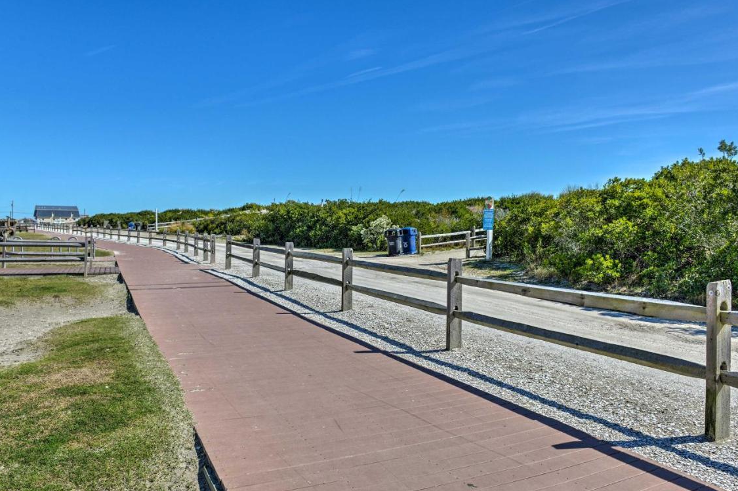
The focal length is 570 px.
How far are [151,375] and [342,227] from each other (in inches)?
1010

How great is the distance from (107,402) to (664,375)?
5.78 meters

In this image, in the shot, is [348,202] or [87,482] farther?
[348,202]

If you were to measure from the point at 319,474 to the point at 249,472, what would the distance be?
454 mm

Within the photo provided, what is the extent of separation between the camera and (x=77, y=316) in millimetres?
10752

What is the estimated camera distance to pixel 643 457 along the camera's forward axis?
4.06m

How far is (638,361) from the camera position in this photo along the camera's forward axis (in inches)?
188

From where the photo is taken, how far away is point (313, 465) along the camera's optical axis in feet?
12.7

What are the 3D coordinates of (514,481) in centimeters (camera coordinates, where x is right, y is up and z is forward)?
(92, -150, 365)

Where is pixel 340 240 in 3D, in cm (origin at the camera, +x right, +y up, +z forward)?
(-159, 25, 3181)

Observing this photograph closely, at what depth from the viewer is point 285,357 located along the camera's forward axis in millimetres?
6943

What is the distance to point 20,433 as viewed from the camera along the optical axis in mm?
4438

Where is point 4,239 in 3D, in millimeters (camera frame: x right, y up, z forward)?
(-12443, 202, 19807)

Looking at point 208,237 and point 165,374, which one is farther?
point 208,237

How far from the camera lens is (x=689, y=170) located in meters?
16.3

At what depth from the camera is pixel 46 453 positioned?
4.06m

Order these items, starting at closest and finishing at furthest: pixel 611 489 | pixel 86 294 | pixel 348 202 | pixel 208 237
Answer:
pixel 611 489 < pixel 86 294 < pixel 208 237 < pixel 348 202

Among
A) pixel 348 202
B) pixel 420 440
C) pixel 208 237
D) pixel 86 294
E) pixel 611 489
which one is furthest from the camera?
pixel 348 202

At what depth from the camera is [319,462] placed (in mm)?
3921

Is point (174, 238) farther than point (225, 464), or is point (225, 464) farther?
point (174, 238)

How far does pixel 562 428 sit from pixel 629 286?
10.3 metres

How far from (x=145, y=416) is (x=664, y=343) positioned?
729cm

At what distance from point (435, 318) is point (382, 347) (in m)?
2.62
